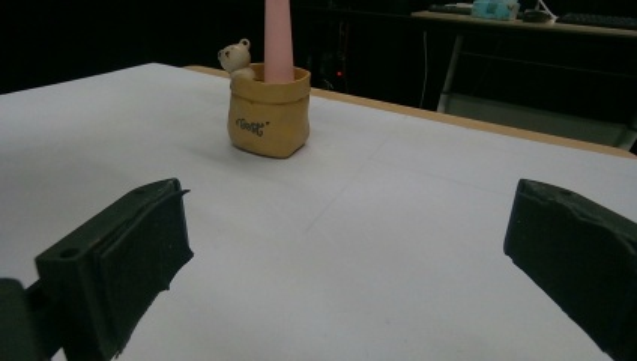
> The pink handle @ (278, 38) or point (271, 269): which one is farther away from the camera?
pink handle @ (278, 38)
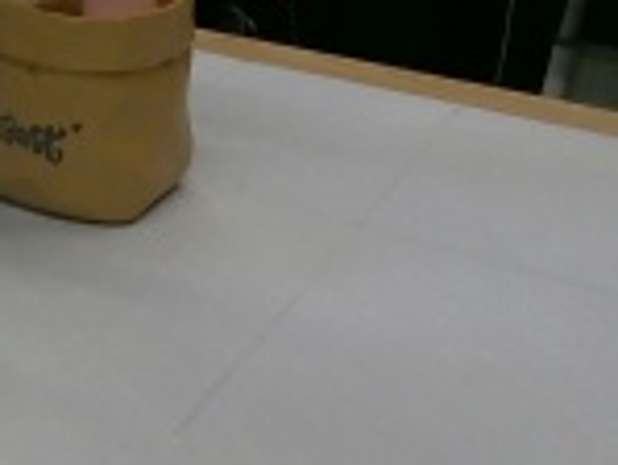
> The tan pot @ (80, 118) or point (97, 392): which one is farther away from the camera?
tan pot @ (80, 118)
